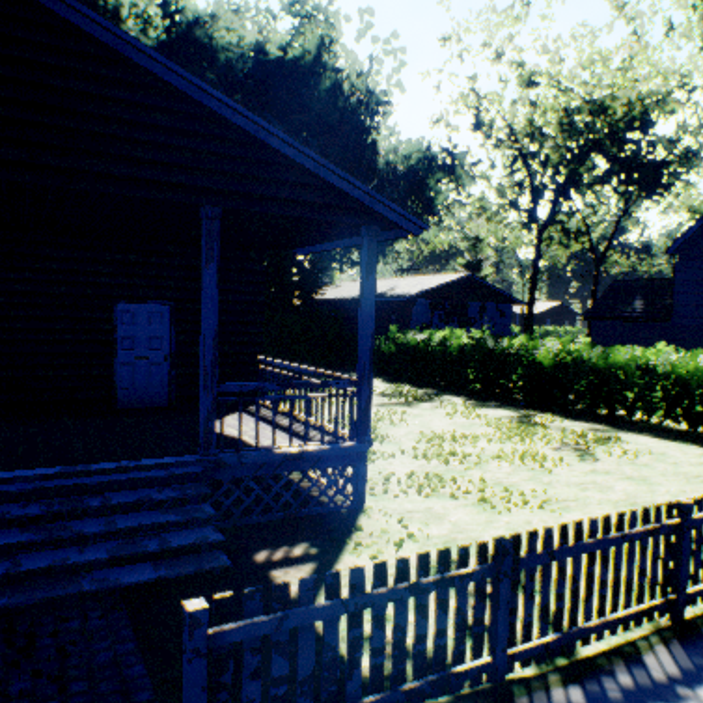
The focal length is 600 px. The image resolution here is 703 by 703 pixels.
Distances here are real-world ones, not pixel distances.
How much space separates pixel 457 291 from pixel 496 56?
55.0 feet

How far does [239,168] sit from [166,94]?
4.10 ft

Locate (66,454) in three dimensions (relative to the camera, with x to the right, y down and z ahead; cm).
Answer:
(-404, 145, 858)

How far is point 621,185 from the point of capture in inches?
1868

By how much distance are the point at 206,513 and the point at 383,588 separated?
3704 millimetres

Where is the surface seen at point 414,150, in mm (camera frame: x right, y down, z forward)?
(4816, -15188, 44972)

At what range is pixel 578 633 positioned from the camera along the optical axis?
5392 millimetres

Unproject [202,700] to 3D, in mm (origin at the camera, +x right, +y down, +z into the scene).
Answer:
(-912, 2138, 3670)

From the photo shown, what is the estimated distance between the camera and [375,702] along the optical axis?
171 inches

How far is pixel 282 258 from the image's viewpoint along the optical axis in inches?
1397

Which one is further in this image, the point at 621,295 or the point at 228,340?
the point at 621,295

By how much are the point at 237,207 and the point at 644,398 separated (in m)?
14.5

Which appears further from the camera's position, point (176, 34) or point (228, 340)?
point (176, 34)

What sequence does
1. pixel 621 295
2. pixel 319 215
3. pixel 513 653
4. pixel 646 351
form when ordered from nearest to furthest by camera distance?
pixel 513 653, pixel 319 215, pixel 646 351, pixel 621 295

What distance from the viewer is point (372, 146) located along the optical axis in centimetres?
4103

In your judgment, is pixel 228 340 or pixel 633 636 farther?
pixel 228 340

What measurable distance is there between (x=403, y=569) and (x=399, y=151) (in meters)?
44.3

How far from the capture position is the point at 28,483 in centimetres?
715

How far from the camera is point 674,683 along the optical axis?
4.91m

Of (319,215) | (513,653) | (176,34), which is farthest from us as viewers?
(176,34)

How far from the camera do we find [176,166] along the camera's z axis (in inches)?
309

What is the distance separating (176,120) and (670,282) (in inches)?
1251

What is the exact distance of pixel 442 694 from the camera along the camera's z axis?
4.71 meters
